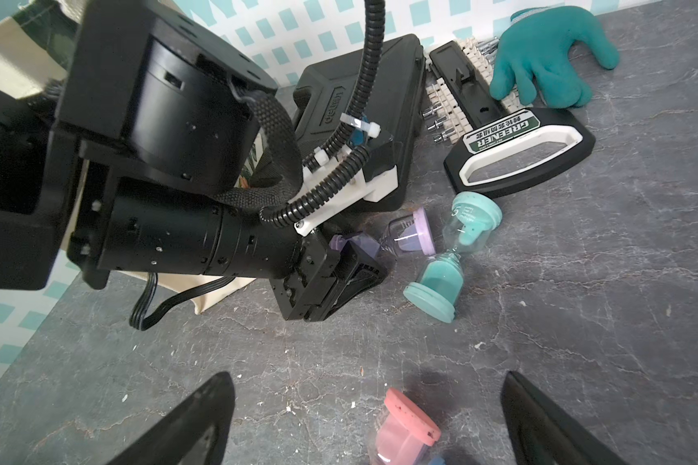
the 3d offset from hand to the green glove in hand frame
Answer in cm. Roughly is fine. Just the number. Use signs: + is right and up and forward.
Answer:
[19, 14, 32]
